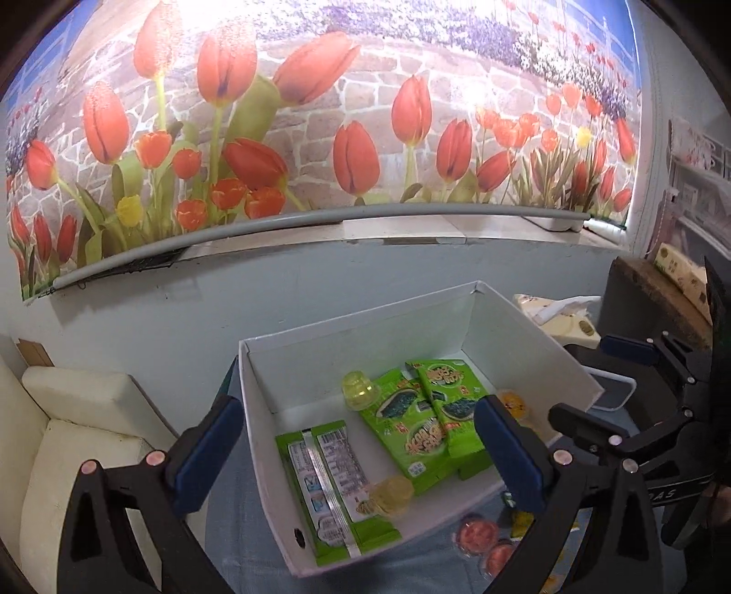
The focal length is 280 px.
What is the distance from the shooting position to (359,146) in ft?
1.028

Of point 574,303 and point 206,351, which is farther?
point 206,351

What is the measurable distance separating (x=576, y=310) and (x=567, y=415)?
0.941ft

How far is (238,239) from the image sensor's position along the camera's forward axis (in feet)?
1.393

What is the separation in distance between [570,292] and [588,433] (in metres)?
0.566

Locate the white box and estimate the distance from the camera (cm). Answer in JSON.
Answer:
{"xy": [534, 338], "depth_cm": 26.1}

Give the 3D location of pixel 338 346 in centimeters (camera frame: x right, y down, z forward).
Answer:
(-2.3, 3.2, 29.2)

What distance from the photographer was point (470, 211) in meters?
0.393

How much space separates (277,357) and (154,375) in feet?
1.589

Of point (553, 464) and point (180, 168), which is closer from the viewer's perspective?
point (553, 464)

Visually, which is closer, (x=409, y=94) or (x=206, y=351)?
(x=409, y=94)

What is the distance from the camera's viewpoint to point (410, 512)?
0.218 m

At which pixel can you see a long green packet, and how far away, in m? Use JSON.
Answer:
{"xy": [333, 490], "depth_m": 0.227}

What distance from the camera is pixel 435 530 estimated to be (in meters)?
0.201

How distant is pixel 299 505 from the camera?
214mm

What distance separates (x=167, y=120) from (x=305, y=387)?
387 mm

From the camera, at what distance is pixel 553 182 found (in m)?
0.392

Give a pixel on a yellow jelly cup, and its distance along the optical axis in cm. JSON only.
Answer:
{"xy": [392, 495], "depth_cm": 21.5}

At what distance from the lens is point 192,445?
0.072 metres

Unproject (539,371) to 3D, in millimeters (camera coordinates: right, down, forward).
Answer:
(197, 61, 260)
